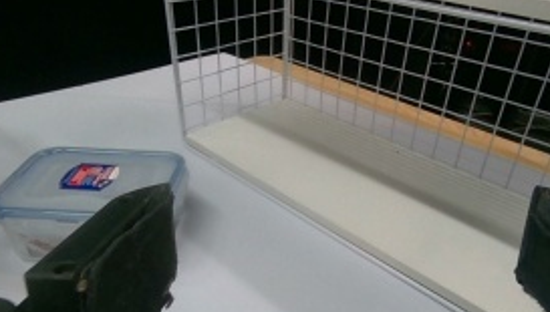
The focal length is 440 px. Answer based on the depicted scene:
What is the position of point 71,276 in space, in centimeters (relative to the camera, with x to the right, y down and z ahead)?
(-2.8, 1.7, 6.2)

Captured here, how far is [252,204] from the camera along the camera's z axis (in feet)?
1.29

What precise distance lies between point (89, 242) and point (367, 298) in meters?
0.26

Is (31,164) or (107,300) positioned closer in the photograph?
(107,300)

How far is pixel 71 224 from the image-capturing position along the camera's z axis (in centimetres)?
29.7

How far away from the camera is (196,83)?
64.7 cm

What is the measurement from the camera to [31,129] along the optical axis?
1.679 ft

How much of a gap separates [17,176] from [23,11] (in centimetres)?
60.1

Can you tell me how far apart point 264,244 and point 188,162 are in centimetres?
15.0

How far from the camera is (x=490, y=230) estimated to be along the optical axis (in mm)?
338

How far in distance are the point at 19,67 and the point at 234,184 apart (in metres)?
0.61

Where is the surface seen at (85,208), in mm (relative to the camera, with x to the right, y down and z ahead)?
(-128, 36, 303)

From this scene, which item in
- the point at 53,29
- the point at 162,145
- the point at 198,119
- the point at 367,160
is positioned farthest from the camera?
the point at 53,29

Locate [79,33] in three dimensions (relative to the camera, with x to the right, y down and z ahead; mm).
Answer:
(-372, -234, 881)

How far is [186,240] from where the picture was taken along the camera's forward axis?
351 millimetres

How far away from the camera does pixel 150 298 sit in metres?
0.08

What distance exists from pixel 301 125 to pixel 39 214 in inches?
11.18

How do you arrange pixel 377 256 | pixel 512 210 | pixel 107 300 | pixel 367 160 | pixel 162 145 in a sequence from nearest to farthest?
pixel 107 300 < pixel 377 256 < pixel 512 210 < pixel 367 160 < pixel 162 145

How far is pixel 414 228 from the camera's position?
34.2cm

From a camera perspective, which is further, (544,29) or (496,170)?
(496,170)

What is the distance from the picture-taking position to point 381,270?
0.32 meters

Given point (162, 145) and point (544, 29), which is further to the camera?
point (162, 145)

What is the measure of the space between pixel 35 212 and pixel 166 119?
0.26 m
